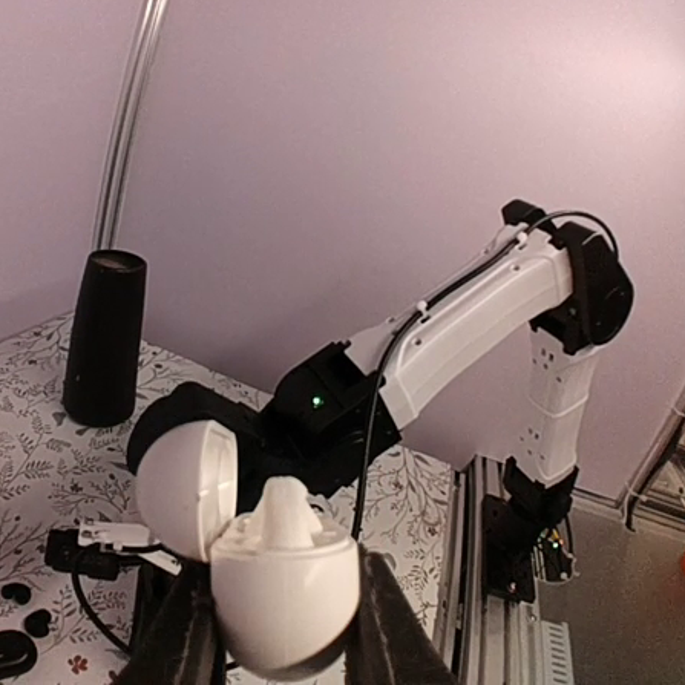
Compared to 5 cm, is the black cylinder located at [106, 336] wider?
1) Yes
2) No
1
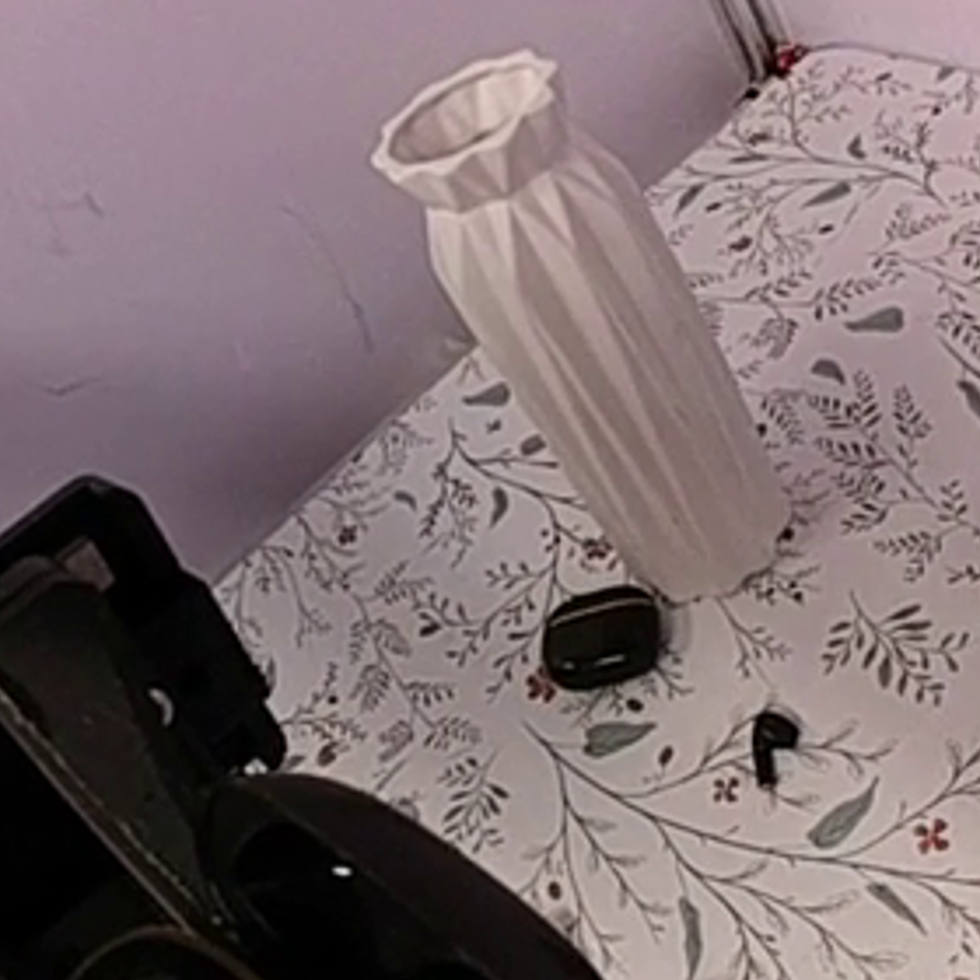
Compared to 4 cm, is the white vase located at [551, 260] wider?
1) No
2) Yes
2
